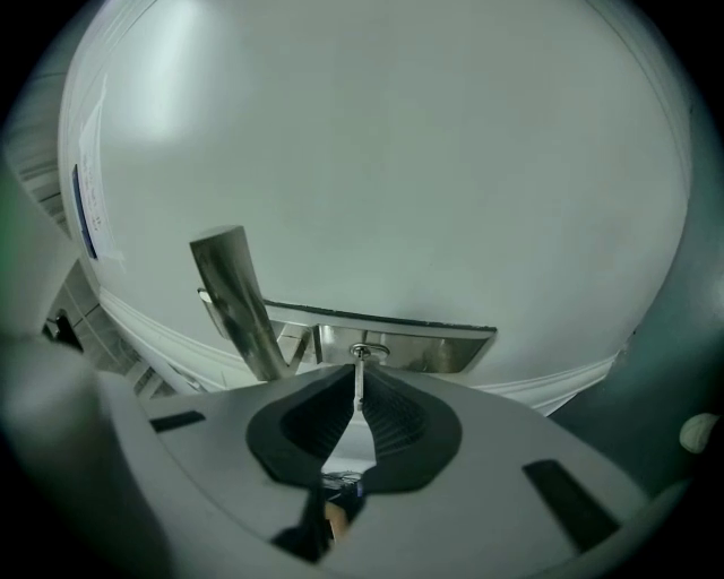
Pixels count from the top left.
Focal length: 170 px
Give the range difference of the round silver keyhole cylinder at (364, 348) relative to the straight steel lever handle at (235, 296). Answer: 73 mm
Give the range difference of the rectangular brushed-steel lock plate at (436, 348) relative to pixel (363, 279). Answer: 25 mm
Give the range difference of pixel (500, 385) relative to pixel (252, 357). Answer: 117 mm
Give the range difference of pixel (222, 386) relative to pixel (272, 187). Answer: 150 mm
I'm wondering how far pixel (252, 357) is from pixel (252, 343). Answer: 15 mm
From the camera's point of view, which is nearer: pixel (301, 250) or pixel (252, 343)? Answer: pixel (252, 343)
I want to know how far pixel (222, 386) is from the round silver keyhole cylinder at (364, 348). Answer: 320 mm
